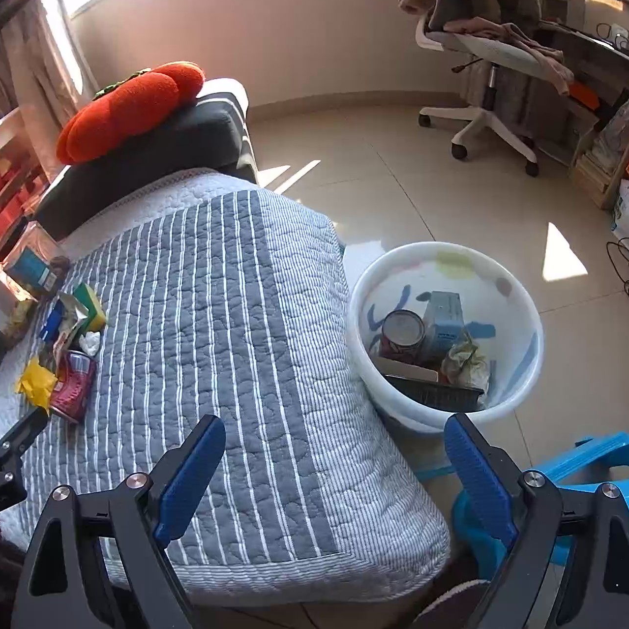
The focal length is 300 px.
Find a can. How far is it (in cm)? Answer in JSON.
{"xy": [403, 330], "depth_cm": 35.6}
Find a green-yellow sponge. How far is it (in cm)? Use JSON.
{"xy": [83, 292], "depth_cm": 32.7}
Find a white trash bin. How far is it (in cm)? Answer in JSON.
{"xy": [498, 310], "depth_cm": 29.9}
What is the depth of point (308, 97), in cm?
116.8
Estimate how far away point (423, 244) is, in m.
0.293
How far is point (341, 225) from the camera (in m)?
0.767
